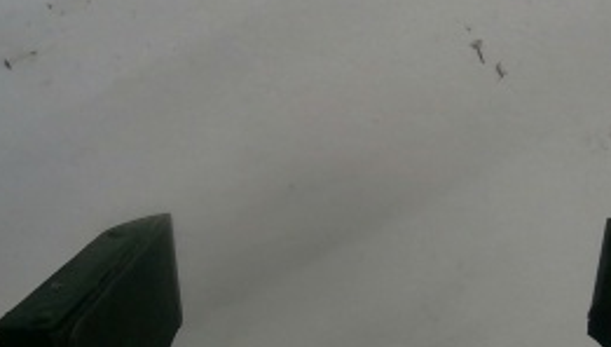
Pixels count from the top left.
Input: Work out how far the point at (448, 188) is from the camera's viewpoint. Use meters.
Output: Its depth is about 0.167m.
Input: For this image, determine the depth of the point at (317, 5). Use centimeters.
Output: 16.2cm or so.
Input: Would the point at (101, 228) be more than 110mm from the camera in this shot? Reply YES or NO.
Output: YES
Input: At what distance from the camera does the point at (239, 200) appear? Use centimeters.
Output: The depth is 16.3cm.
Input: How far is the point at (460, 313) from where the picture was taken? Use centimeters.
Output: Estimated at 16.9cm.
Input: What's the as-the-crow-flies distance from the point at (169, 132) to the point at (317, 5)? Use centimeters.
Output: Estimated: 6.0cm.
